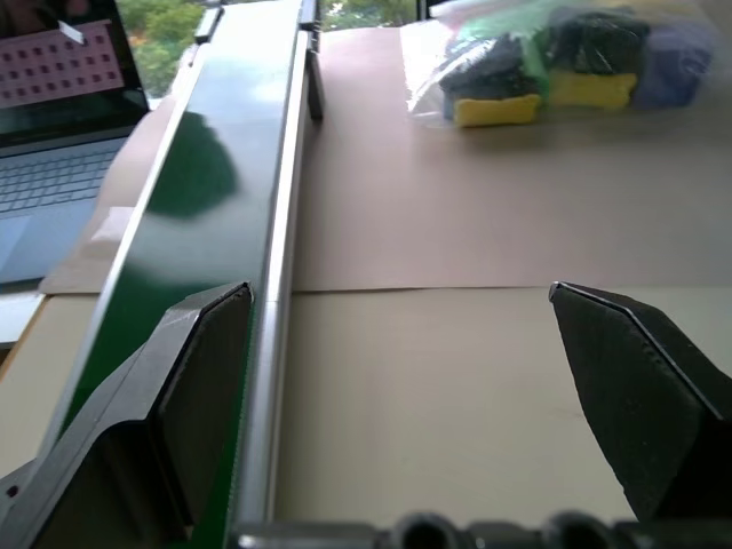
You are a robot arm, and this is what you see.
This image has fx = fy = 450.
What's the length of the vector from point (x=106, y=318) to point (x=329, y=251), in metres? 0.150 m
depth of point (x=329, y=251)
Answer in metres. 0.322 m
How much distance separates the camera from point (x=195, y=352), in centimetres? 7.0 cm
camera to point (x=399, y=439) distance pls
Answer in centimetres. 23.0 cm
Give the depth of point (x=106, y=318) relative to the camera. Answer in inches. 8.5 in
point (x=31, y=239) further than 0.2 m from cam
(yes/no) Yes
